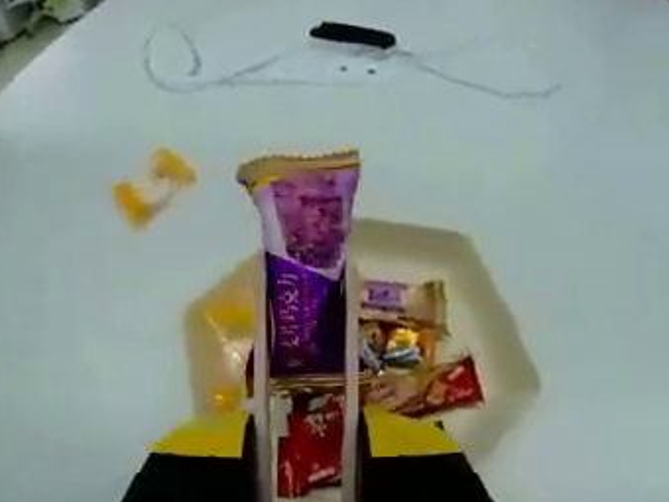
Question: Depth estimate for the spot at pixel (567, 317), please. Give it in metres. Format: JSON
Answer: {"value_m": 0.265}

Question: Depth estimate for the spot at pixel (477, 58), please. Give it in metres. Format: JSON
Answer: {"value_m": 0.455}

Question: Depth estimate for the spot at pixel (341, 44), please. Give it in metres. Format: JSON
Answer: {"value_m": 0.493}

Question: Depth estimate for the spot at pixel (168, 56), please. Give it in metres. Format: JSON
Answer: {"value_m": 0.531}

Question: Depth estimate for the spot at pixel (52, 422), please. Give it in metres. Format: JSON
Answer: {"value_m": 0.244}

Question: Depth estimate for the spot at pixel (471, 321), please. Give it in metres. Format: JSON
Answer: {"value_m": 0.260}

